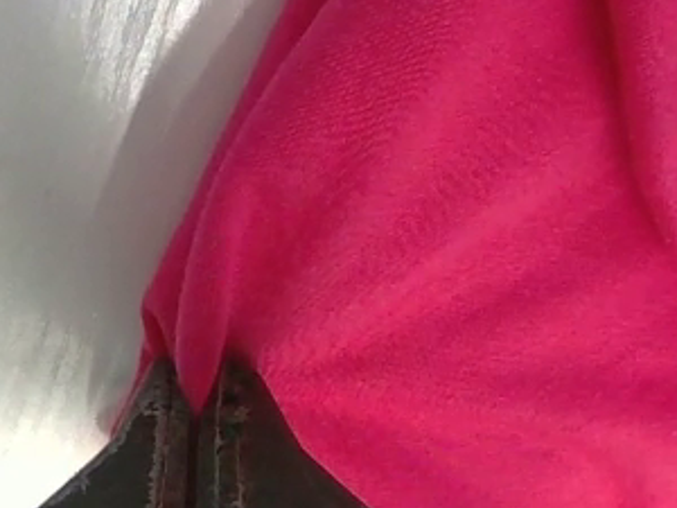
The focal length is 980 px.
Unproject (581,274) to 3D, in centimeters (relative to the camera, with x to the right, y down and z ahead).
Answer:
(3.7, 0.3, 15.9)

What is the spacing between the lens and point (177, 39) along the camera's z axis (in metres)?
0.115

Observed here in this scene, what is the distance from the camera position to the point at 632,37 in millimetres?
134

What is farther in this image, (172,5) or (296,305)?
(296,305)

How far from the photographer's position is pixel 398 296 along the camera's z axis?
0.145 meters

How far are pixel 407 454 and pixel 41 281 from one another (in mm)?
73

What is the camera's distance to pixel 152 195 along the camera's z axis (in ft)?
0.416

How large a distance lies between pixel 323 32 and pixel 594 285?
0.068 m

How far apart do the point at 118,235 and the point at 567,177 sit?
0.065 meters

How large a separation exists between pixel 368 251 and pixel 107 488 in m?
0.059

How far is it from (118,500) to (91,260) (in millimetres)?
49

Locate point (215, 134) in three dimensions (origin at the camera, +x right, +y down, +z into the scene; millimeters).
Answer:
(-16, -15, 125)

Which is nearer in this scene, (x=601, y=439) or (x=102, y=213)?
(x=102, y=213)

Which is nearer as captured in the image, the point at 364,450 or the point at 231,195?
the point at 231,195

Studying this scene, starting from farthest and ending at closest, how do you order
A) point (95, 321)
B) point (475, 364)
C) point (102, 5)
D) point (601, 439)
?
point (601, 439) > point (475, 364) > point (95, 321) > point (102, 5)

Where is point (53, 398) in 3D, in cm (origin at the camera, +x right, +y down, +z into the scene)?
(-4.3, 2.2, 14.2)

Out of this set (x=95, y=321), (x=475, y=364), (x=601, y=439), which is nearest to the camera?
(x=95, y=321)

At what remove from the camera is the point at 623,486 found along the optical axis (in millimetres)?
199

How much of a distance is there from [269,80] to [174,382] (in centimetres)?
4.1

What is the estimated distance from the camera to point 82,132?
0.382 ft

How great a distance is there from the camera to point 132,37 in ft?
0.367

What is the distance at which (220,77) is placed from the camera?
4.74 inches

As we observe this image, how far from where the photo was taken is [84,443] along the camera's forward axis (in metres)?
0.151
